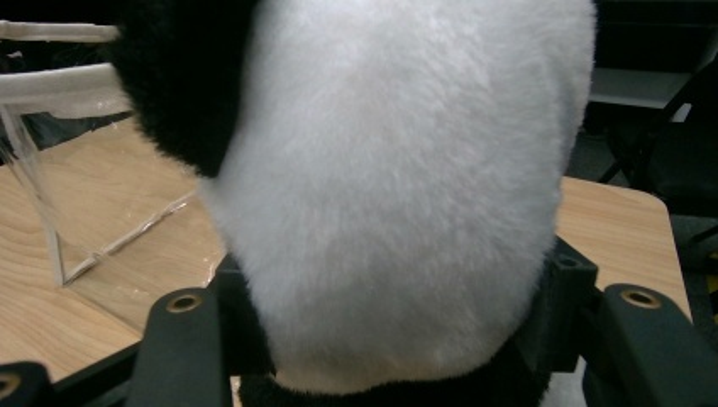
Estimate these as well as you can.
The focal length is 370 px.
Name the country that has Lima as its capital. Lima is the capital of Peru.
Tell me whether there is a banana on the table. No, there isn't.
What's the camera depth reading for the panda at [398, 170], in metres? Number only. 0.058
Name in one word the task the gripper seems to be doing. Grasping
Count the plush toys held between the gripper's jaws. Just one
